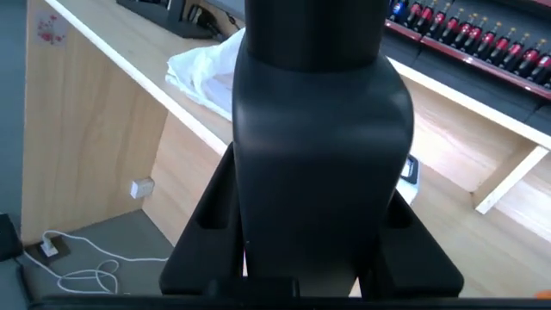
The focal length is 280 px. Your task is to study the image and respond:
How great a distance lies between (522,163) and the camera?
0.526 meters

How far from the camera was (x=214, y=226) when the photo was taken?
0.085 meters

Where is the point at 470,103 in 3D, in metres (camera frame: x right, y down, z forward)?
(0.376, -0.099, 0.554)

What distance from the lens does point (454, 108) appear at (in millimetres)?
645

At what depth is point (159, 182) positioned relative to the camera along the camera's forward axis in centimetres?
134.5

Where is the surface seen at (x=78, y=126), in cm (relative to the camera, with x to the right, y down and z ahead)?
(-69.0, -10.0, 99.3)

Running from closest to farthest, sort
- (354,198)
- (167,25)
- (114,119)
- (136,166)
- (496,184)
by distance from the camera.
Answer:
(354,198)
(496,184)
(167,25)
(114,119)
(136,166)

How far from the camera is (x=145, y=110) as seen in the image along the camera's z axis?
1147 mm

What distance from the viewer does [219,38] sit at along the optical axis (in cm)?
93.4

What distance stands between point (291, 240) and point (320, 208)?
0.014 meters

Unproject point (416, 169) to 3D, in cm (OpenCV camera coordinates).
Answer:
(20.0, 2.1, 40.8)

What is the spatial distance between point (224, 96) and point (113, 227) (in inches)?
44.65

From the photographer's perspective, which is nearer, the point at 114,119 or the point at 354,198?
the point at 354,198

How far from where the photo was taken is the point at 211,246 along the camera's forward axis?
75 mm

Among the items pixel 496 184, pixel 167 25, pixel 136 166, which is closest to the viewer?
pixel 496 184

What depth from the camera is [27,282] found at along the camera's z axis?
102.7 centimetres

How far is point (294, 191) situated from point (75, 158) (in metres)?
1.241

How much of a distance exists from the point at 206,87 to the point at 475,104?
50.5 cm

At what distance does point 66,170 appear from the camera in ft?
3.472

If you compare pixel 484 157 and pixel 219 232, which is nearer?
pixel 219 232

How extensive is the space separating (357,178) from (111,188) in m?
1.410

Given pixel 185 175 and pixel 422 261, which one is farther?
pixel 185 175

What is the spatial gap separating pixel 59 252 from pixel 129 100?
686 mm
